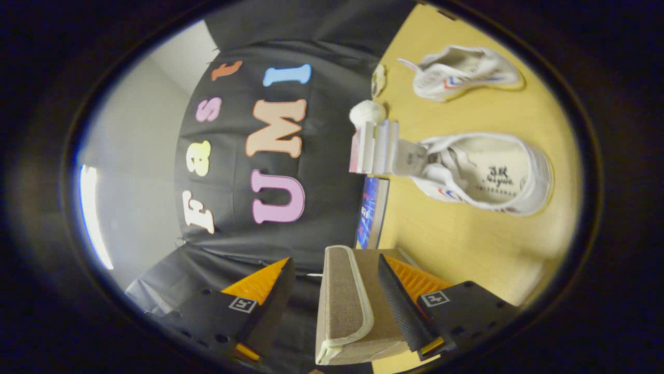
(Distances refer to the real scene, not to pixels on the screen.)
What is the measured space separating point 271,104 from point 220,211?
79.0 centimetres

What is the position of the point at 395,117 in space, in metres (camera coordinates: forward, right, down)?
(0.467, 0.188, -0.275)

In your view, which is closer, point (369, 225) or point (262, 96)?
point (369, 225)

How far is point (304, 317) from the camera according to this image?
624 mm

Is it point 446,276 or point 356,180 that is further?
point 356,180

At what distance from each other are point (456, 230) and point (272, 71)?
1.192 meters

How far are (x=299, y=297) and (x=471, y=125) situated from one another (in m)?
1.024

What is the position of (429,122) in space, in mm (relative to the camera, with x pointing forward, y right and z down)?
(287, 196, -168)

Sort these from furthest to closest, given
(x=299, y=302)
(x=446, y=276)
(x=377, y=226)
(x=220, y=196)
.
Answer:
(x=220, y=196) > (x=299, y=302) > (x=377, y=226) > (x=446, y=276)

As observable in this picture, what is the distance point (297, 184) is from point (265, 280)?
78.7 centimetres

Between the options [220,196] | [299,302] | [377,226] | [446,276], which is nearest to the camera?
[446,276]

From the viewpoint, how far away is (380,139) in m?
0.446

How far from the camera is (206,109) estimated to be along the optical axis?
75.0 cm

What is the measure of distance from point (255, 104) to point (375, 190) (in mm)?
852

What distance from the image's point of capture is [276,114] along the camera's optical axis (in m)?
0.784

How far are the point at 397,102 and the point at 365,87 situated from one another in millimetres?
432

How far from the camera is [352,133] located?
814 millimetres

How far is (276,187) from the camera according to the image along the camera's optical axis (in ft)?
2.823

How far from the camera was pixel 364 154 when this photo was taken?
0.459 meters

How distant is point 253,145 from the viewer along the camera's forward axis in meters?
0.813

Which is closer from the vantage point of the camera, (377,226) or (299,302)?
(377,226)

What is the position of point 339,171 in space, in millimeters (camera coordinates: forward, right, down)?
(853, 17, -126)

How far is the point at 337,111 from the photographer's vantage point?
790 mm
